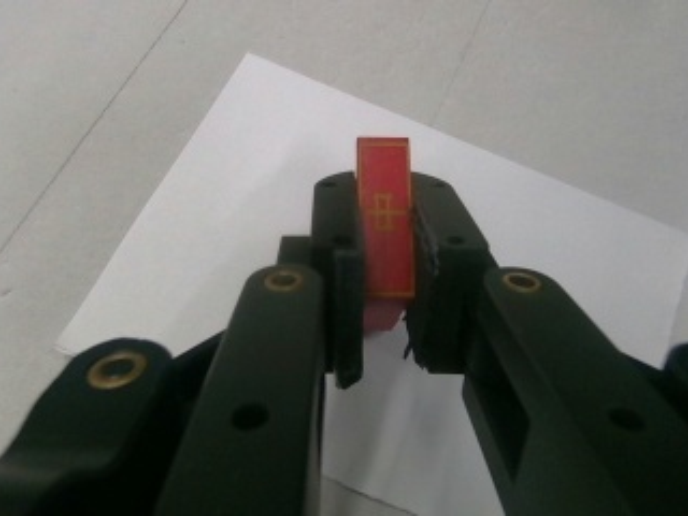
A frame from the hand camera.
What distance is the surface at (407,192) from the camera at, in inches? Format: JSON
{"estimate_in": 4.2}
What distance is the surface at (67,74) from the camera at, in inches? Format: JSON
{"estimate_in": 5.7}
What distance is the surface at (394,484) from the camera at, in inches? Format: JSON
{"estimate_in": 4.4}
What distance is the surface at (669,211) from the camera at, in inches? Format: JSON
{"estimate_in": 5.5}
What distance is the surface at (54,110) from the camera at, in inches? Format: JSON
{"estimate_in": 5.5}
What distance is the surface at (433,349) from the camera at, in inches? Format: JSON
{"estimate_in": 3.6}
